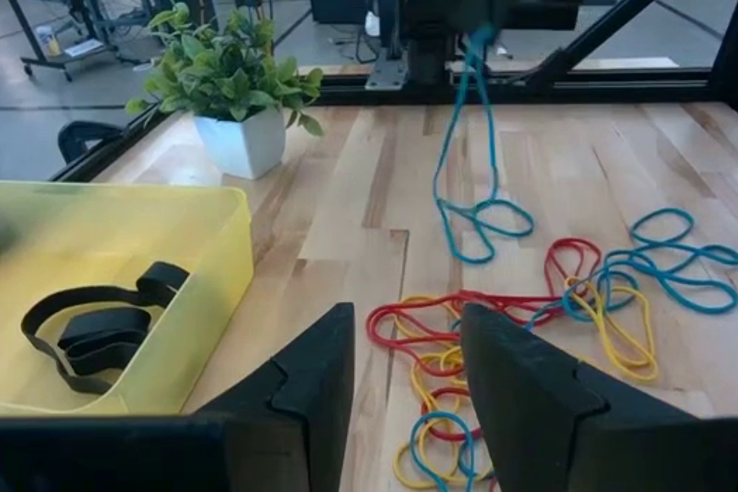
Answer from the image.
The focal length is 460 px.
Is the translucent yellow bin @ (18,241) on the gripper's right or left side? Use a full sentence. Relative to my fingers, the translucent yellow bin is on my left.
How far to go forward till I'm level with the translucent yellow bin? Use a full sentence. In the gripper's forward direction, the gap from the tips to the translucent yellow bin measures 27.4cm.
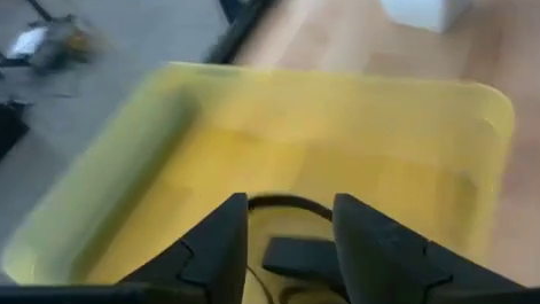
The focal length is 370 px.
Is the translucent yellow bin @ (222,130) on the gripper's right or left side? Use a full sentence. Relative to my fingers, the translucent yellow bin is on my left.
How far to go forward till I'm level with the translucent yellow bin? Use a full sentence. In the gripper's forward direction, the gap from the tips to the translucent yellow bin measures 21.4cm.
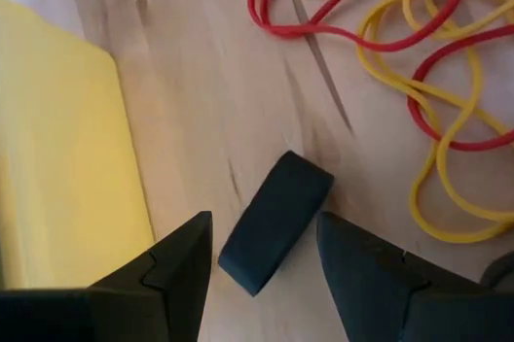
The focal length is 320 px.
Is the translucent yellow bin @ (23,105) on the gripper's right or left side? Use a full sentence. Relative to my fingers, the translucent yellow bin is on my left.
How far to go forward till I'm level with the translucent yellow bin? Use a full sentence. In the gripper's forward direction, the gap from the tips to the translucent yellow bin measures 4.3cm.
